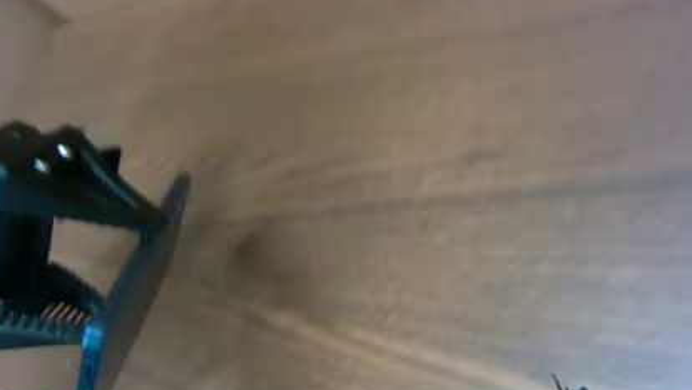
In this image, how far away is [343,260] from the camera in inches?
14.11

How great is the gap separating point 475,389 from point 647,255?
10.4 centimetres

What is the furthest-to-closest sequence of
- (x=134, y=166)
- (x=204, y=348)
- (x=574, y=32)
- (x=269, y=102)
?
(x=134, y=166) > (x=269, y=102) > (x=204, y=348) > (x=574, y=32)

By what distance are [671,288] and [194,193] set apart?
367 mm

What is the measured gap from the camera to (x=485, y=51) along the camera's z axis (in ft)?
1.214

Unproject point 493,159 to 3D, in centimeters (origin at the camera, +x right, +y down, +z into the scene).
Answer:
(8.7, -2.0, 33.1)

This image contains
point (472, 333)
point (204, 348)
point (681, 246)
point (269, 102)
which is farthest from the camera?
point (269, 102)

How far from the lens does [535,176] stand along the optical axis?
311 mm

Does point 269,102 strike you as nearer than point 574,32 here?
No

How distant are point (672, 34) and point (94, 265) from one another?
50.6cm

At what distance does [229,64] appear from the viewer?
1.770ft

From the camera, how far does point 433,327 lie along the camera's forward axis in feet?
0.998

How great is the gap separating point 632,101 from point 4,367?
0.621 meters

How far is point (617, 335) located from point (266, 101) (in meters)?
0.332

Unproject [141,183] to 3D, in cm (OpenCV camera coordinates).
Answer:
(-21.0, -1.2, 54.2)

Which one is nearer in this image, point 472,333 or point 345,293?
point 472,333

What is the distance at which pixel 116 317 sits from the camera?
0.222 meters

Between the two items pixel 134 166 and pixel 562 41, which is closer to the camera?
pixel 562 41

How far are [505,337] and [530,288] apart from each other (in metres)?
0.028

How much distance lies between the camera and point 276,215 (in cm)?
41.1

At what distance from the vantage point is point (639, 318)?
0.832 ft

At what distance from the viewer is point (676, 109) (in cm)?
28.7

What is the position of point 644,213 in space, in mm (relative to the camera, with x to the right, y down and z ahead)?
(143, 9, 272)
